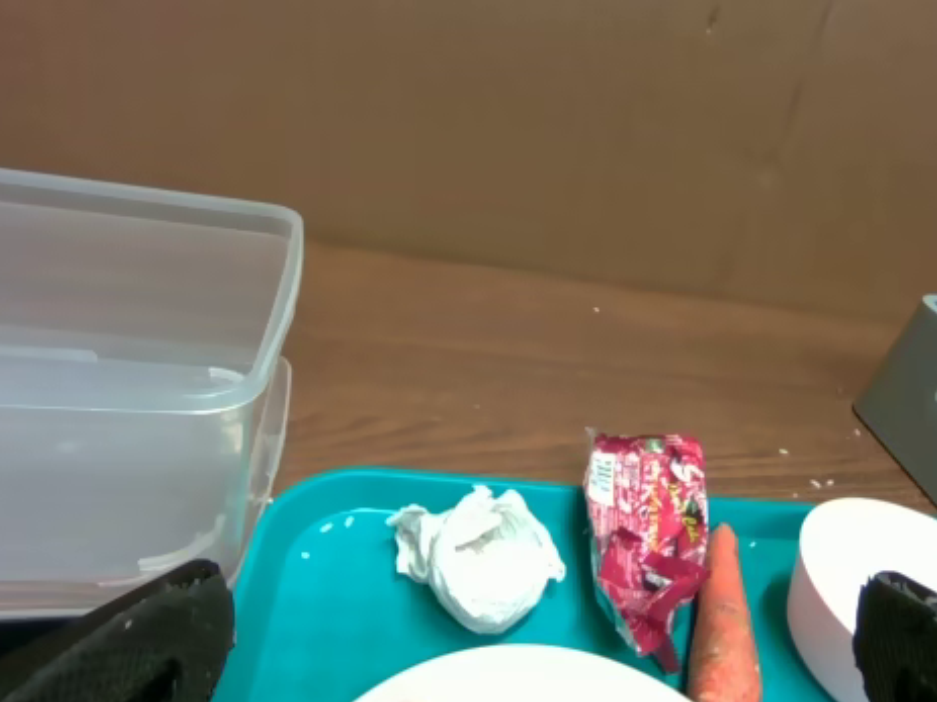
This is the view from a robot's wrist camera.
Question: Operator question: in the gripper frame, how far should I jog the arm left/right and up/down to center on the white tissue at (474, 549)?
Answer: 1.2 inches left / 4.8 inches down

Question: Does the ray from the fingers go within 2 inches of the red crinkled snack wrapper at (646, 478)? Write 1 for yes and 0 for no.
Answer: 0

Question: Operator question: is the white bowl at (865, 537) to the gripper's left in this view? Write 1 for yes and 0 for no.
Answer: 0

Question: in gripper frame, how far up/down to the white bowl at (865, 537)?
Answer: 6.2 inches down

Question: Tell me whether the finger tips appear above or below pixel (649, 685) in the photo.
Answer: above

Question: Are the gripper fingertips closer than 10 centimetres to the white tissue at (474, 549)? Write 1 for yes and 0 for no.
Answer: 0

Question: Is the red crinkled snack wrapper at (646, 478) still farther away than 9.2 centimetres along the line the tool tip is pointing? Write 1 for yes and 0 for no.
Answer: 1

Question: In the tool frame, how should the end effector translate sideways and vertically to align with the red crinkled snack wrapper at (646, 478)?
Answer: 2.1 inches right / 5.2 inches down

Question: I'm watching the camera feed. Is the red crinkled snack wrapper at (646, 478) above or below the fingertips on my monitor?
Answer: above

